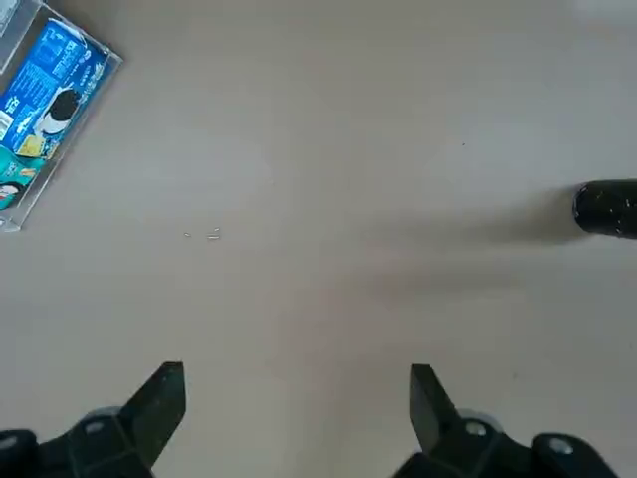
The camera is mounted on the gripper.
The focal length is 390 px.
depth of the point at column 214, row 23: 57 centimeters
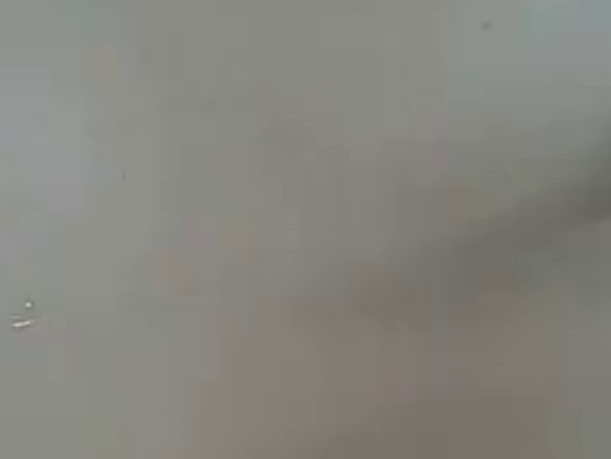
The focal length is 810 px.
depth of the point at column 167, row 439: 62 centimeters
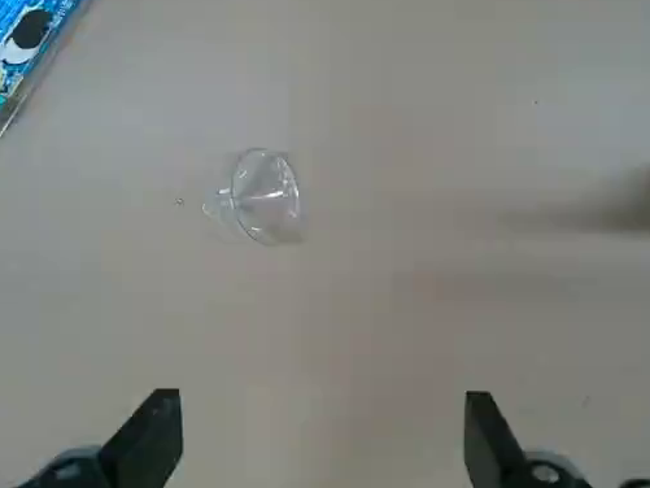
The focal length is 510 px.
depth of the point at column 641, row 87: 59 centimeters
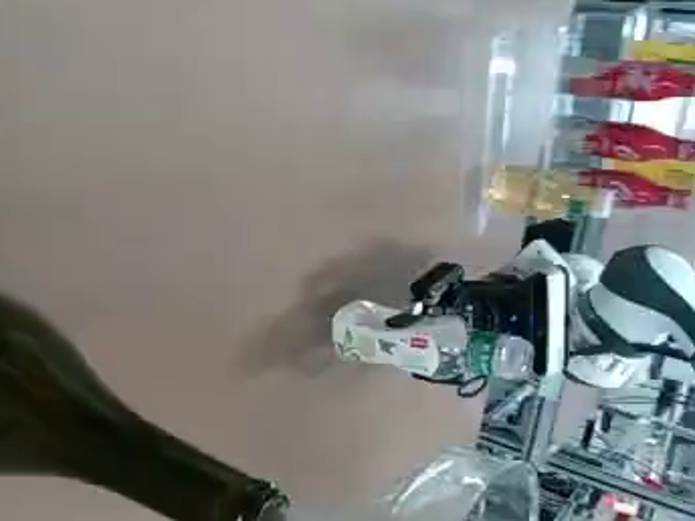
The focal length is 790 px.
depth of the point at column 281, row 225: 79 centimeters
